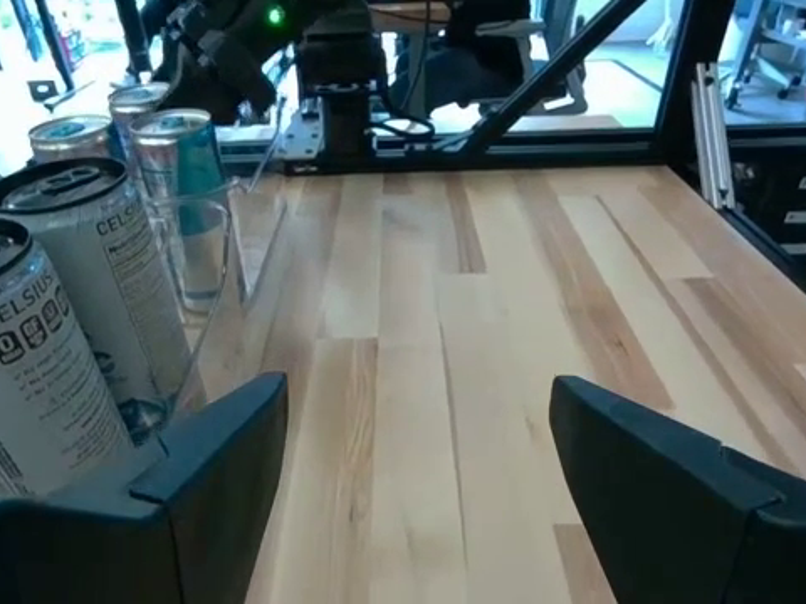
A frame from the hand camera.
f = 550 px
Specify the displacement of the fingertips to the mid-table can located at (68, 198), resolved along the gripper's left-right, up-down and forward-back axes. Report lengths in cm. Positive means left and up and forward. +13.0, +2.3, +11.6
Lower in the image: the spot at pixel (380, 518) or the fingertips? the spot at pixel (380, 518)
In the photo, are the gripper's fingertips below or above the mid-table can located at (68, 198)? below
